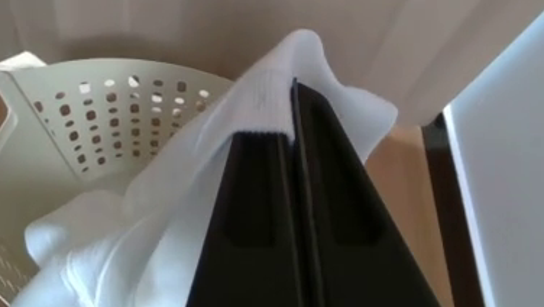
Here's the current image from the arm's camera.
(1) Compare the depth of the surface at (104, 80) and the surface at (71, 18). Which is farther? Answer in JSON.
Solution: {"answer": "surface at (71, 18)"}
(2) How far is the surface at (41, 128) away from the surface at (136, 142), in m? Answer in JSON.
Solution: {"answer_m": 0.184}
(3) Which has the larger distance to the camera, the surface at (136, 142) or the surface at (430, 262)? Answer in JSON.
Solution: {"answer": "surface at (430, 262)"}
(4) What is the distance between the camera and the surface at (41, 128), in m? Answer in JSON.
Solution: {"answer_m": 0.630}
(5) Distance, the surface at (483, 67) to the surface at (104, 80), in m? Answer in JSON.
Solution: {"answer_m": 0.667}
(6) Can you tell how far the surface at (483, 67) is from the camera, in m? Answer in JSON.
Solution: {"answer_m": 0.868}
